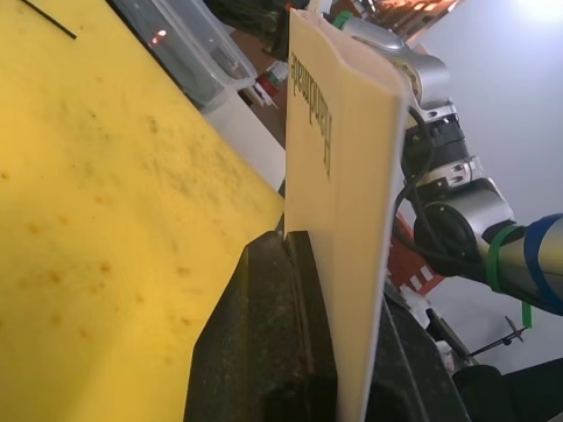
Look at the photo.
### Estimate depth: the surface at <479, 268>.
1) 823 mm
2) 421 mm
2) 421 mm

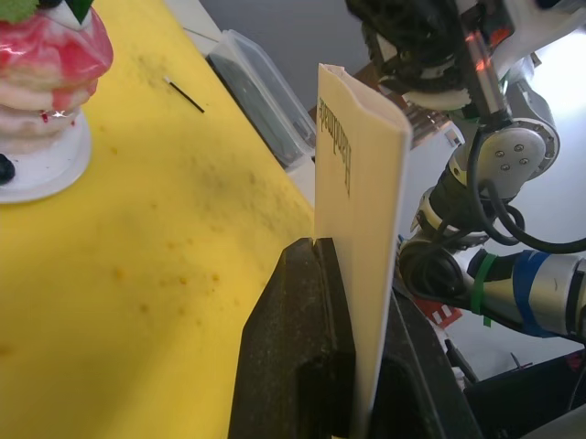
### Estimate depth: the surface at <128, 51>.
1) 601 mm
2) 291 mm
2) 291 mm

